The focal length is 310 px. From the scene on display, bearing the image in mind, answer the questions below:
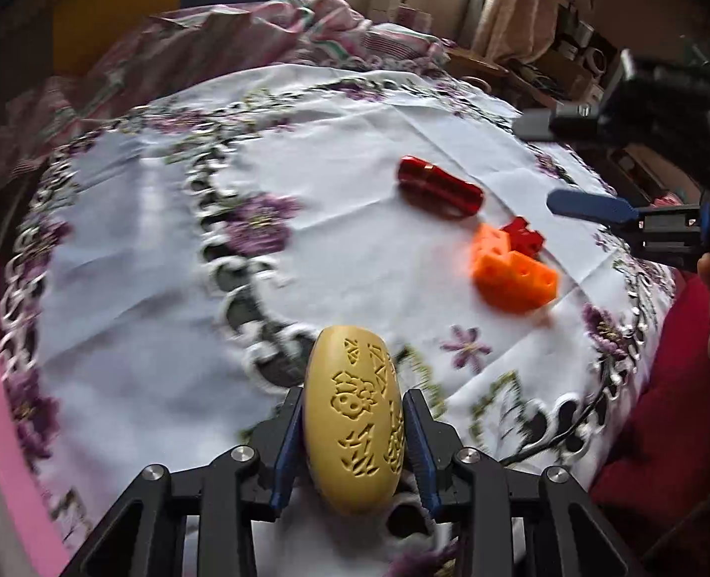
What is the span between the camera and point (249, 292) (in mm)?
160

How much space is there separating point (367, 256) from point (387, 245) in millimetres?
18

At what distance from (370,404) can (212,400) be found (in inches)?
2.98

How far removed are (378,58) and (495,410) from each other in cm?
57.7

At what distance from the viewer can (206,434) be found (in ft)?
0.36

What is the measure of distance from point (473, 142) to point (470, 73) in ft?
2.67

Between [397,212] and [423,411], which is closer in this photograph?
[423,411]

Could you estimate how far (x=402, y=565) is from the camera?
0.09m

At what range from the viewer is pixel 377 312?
0.543 feet

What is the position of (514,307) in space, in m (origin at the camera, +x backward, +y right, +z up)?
(-0.183, 0.105, -0.011)

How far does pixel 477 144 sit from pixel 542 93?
1.41m

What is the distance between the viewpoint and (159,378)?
12.2 cm

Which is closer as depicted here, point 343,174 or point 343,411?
point 343,411

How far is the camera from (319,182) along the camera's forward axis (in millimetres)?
229

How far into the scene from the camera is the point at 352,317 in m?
0.16

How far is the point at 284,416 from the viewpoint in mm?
93

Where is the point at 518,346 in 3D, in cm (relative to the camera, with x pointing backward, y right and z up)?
(-16.5, 10.0, -3.3)

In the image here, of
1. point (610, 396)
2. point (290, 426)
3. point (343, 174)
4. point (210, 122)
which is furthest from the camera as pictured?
point (210, 122)

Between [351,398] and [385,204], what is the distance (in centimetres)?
16.6

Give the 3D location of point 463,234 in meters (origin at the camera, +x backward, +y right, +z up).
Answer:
(-0.220, 0.082, 0.042)

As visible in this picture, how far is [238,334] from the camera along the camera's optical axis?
0.472ft

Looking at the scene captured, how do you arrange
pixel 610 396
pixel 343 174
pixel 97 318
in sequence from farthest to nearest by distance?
pixel 343 174 → pixel 610 396 → pixel 97 318

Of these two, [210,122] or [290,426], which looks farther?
[210,122]
